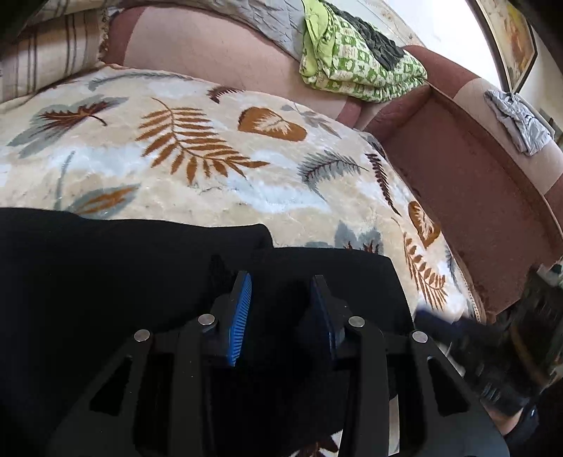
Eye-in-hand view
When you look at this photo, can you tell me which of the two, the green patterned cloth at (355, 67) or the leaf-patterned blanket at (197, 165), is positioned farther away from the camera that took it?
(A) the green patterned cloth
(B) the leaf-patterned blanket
A
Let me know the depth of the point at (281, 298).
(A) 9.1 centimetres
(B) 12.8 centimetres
B
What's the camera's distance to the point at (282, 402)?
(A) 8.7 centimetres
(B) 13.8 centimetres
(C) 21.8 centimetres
A
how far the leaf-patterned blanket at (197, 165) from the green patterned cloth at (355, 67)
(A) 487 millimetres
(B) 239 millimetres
A
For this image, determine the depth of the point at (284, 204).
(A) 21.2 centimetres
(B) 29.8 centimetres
A
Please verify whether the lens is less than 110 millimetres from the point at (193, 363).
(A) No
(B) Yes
B
